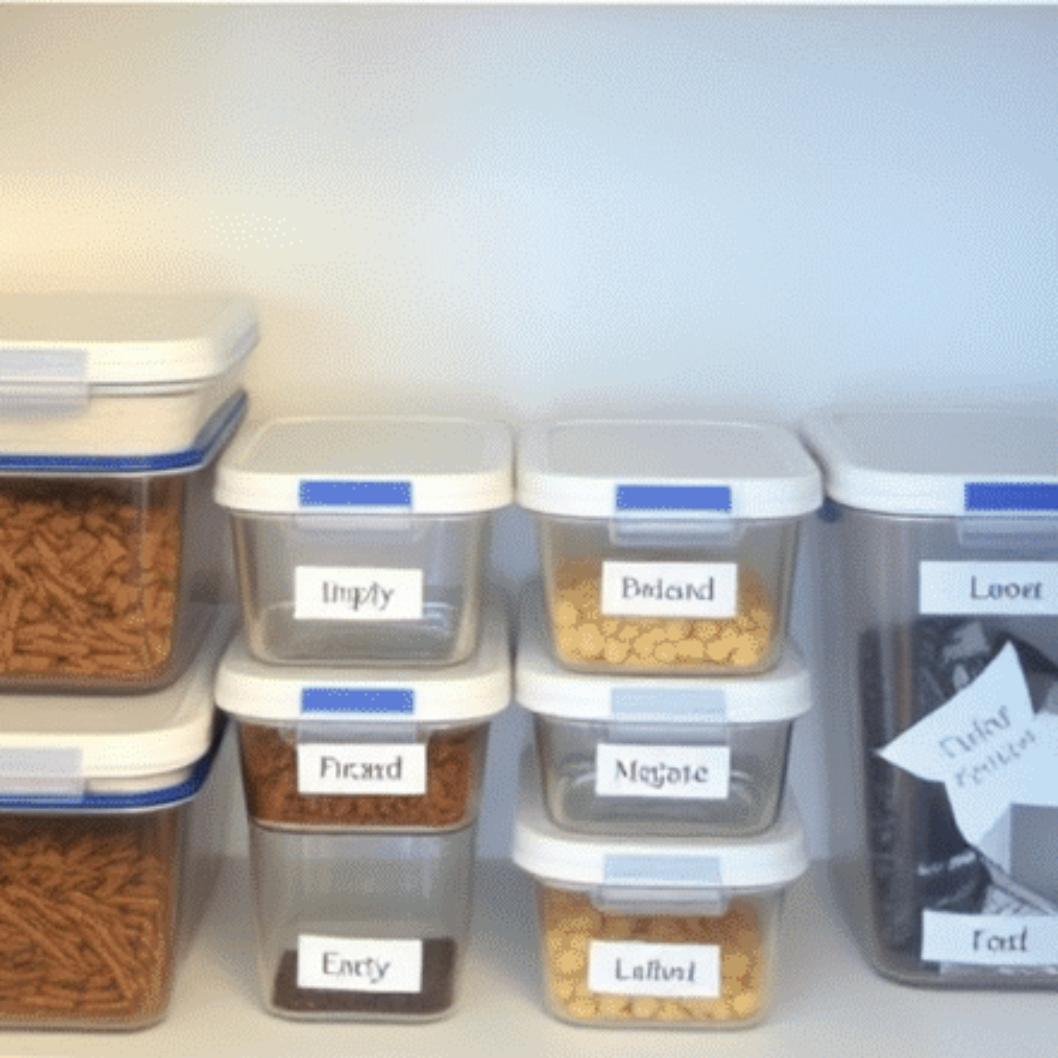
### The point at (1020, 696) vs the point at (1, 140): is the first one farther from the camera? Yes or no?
no

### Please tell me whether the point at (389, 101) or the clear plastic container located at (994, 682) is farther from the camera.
the point at (389, 101)

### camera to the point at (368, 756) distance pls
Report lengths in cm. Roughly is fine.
roughly 119 centimetres

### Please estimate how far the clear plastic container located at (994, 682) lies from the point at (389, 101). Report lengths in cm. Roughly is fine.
roughly 39 centimetres

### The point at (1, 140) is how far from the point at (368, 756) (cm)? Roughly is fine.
roughly 37 centimetres

